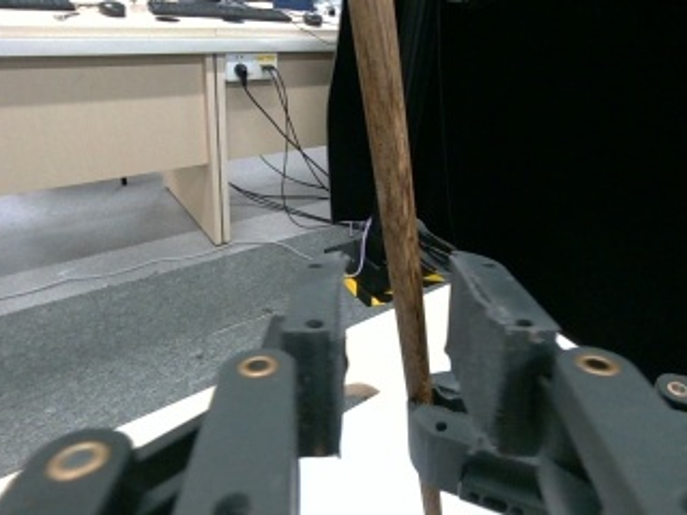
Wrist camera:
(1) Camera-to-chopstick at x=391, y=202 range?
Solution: It's about 8.8 cm away.
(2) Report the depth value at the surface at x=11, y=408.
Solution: It's 110.3 cm away.
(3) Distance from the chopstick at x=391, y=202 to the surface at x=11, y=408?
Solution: About 133.2 cm apart.
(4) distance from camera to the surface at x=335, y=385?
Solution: 8.1 cm, roughly.
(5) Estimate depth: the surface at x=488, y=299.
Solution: I'd estimate 8.3 cm.
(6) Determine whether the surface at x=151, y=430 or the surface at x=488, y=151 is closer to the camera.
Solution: Going with the surface at x=151, y=430.
